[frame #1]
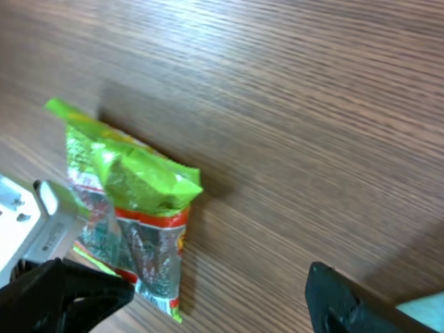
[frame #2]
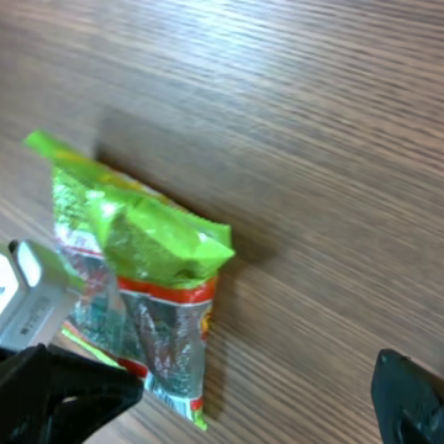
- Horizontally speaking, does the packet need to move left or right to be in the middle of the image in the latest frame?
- Right.
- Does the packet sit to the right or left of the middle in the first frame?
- Left.
